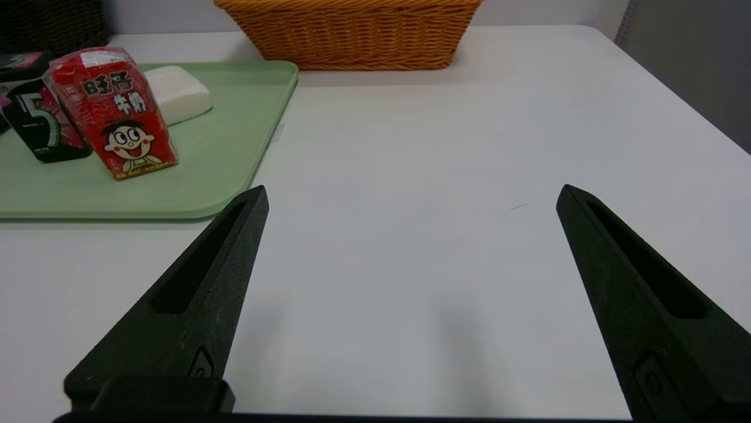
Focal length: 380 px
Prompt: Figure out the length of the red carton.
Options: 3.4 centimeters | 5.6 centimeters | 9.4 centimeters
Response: 9.4 centimeters

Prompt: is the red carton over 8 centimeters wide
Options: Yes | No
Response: No

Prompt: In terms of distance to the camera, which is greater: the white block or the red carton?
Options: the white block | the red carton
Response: the white block

